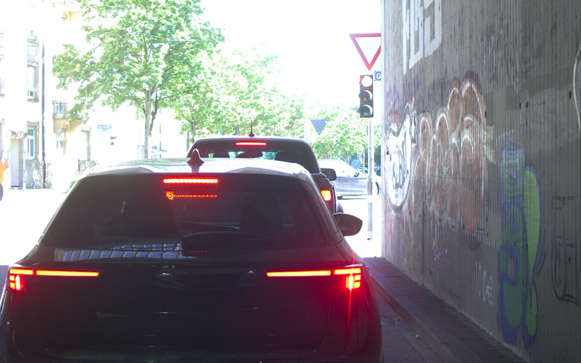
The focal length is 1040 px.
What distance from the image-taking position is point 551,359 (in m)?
6.86

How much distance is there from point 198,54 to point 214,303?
174 feet

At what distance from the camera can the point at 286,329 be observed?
4298 mm

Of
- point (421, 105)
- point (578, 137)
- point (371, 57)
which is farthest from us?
point (371, 57)

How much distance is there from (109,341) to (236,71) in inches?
2494

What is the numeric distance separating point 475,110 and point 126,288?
19.0 ft

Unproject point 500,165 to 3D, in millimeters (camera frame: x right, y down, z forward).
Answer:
(1715, -96, 8374)

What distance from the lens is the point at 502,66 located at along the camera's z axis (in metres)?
8.38

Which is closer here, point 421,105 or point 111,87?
point 421,105

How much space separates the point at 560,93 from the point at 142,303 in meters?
3.53

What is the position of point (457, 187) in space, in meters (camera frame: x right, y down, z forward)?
(1.68, 0.09, 10.28)

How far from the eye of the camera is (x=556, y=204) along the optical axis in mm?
6800

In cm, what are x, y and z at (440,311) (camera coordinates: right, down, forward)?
(150, 131, 1022)

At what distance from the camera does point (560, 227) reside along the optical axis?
21.8 ft

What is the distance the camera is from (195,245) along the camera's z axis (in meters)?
4.94

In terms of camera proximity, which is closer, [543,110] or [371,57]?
[543,110]

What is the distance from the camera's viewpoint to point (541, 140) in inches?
280

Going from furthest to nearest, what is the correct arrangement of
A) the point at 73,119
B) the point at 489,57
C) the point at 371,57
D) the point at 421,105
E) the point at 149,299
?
the point at 73,119, the point at 371,57, the point at 421,105, the point at 489,57, the point at 149,299

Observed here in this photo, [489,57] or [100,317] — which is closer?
[100,317]

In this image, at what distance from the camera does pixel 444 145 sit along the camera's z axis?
11048 mm

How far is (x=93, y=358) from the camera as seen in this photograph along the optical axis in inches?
172

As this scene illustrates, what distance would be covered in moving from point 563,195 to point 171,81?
4758 centimetres

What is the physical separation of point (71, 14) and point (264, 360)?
60037 millimetres
